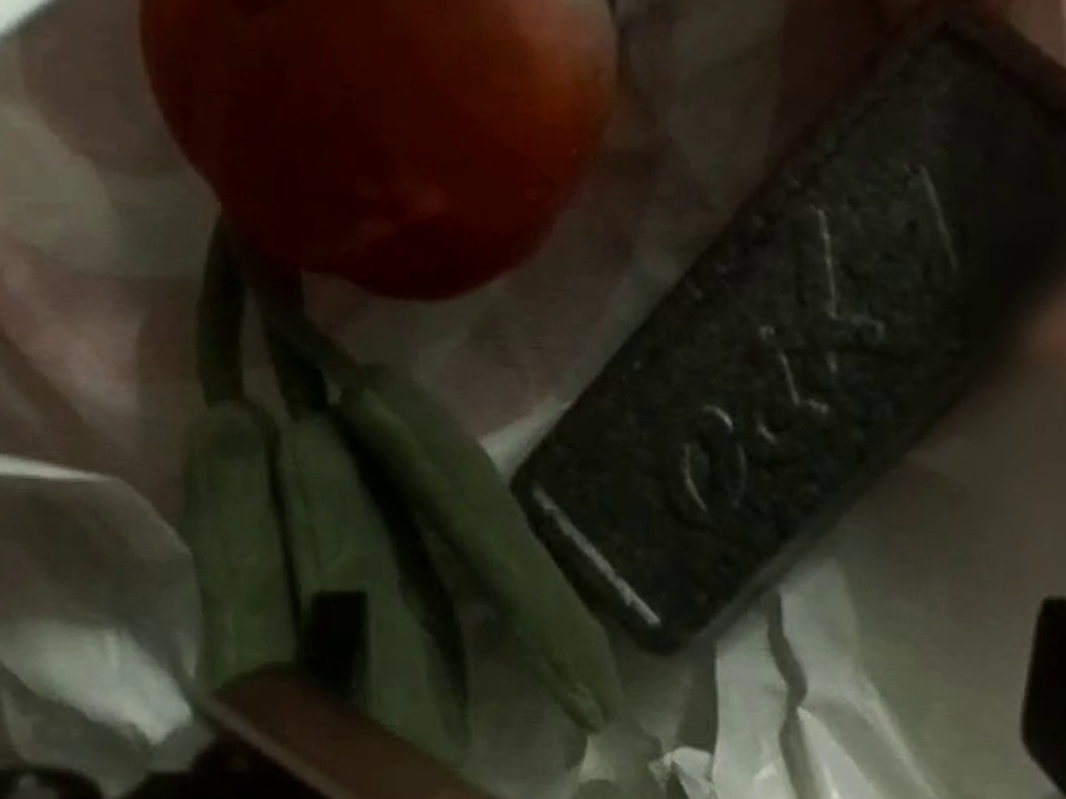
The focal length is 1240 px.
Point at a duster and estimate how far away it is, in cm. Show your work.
Location: (817, 343)
Opposite edges: (718, 234), (934, 431)
Span in pixels = sqrt((934 - 718)^2 + (431 - 234)^2) = 292 px
Physical span ≈ 5.4 cm
Depth = focal length * physical span / span in pixels = 1240 * 5.4 / 292 = 22.9 cm
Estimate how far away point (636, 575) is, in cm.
24.9
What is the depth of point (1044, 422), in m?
0.226
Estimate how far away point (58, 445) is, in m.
0.268
